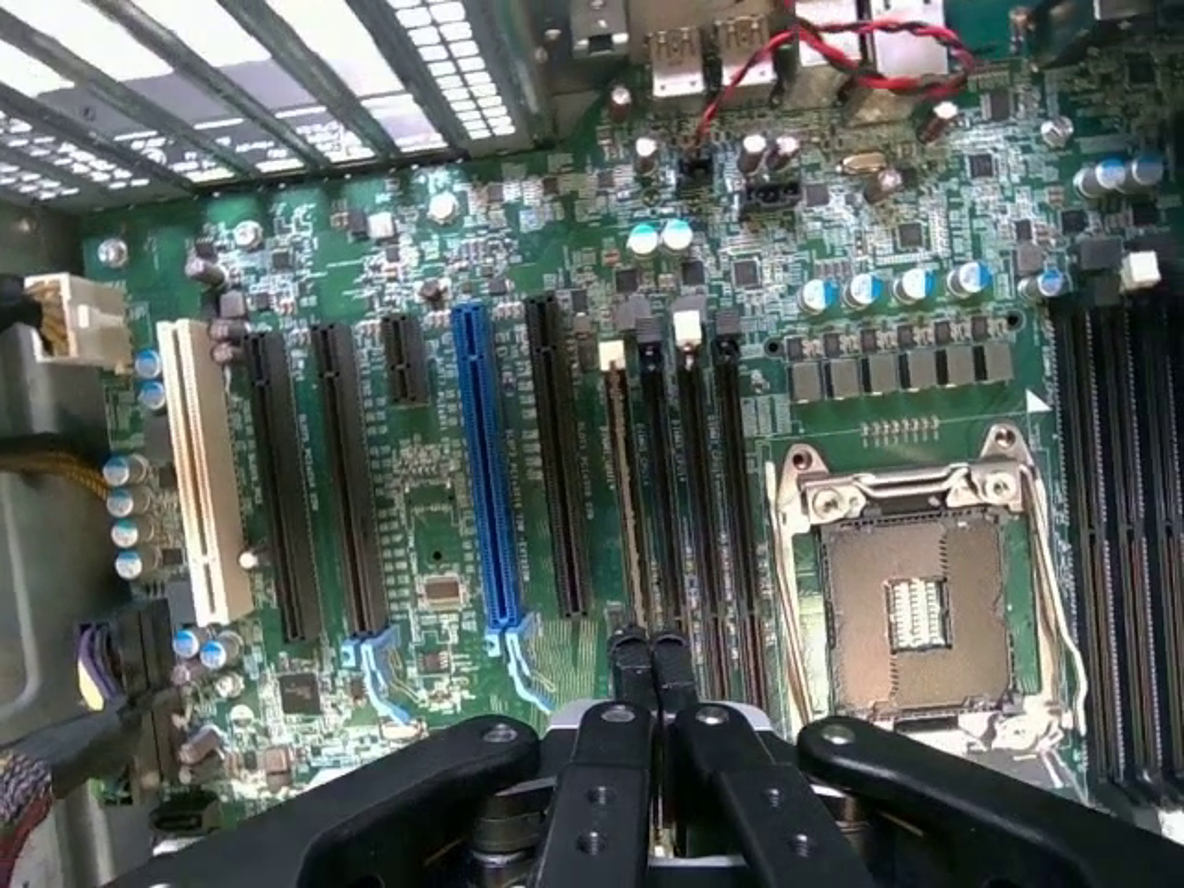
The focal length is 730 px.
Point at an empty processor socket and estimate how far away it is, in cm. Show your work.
Pixel: (922, 602)
Endpoints: (908, 516), (924, 717)
Span in pixels = sqrt((924 - 908)^2 + (717 - 516)^2) = 202 px
True span ≈ 5.7 cm
Distance from the camera = focal length * true span / span in pixels = 730 * 5.7 / 202 = 20.6 cm
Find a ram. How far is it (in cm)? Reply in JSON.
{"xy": [633, 498], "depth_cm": 20.6}
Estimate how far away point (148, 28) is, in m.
0.131
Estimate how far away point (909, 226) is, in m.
0.200
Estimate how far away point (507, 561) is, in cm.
20.3
